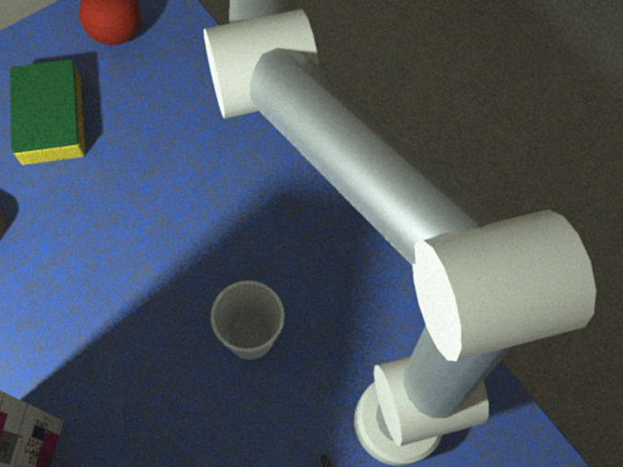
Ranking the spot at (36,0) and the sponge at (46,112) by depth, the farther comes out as the spot at (36,0).
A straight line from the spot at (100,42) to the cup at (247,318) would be 0.361 m long.
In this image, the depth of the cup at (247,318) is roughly 0.697 m.
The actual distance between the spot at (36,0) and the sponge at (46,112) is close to 0.641 m.
